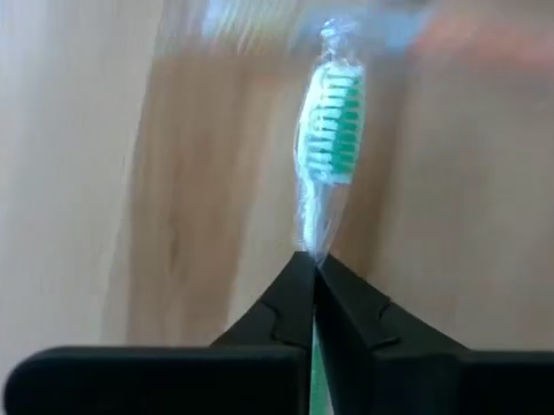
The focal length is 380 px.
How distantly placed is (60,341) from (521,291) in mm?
152

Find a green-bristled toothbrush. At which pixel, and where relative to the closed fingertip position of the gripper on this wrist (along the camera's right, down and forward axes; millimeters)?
[329,120], offset (5, -45, 0)

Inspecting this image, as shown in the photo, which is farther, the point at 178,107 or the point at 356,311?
the point at 178,107

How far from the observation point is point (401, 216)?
0.117 meters

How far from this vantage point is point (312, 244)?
0.369ft

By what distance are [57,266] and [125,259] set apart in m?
0.025

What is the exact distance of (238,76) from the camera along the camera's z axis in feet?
0.403

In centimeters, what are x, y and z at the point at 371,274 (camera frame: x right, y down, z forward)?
(3.0, 2.1, 11.8)

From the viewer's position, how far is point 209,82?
12.4 centimetres

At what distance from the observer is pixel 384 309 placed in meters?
0.071

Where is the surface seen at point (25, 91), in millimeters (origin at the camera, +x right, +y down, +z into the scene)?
(-89, -41, 131)

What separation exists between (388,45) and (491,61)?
0.032m

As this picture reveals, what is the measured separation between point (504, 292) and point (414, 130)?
0.186ft

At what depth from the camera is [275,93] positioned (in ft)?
0.398

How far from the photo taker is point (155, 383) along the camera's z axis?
3.5cm

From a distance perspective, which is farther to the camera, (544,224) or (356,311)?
(544,224)

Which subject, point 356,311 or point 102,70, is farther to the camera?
point 102,70

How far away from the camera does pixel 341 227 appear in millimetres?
119
